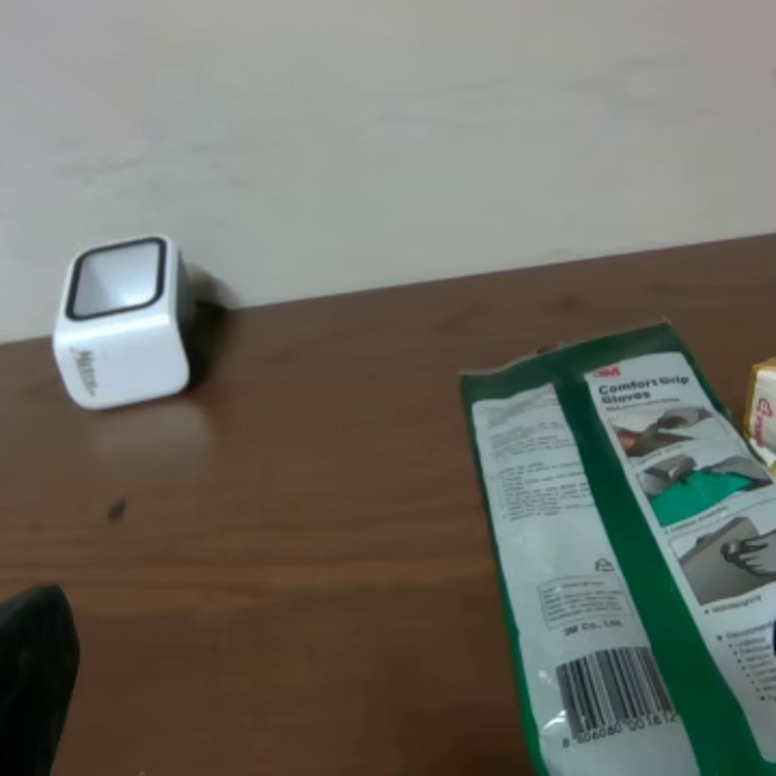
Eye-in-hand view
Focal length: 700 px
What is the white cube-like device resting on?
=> It is resting on the brown wooden surface, near the wall.
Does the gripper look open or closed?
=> It looks open.
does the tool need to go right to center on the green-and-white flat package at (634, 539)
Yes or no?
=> Yes.
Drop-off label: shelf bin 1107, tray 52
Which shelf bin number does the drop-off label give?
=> The label gives shelf bin 1107.
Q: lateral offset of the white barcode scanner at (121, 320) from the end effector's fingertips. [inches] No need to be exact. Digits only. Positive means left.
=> 8
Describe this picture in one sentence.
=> A brown wooden surface against a pale wall holds a white cube-like device, a green and white glove package and part of a small box at the right edge.
